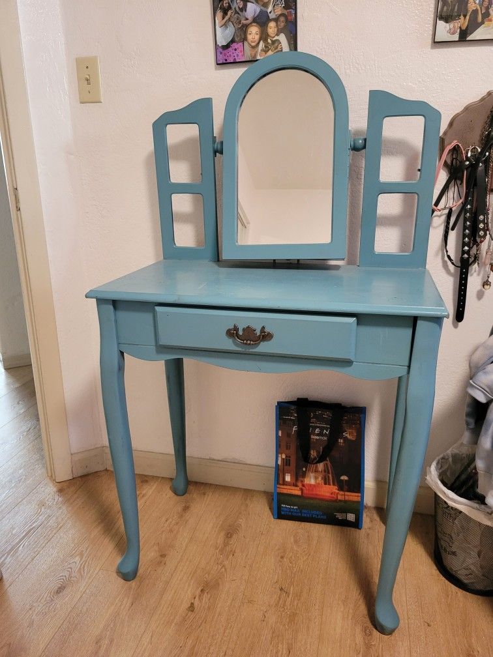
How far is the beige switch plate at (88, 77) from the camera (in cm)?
131.8
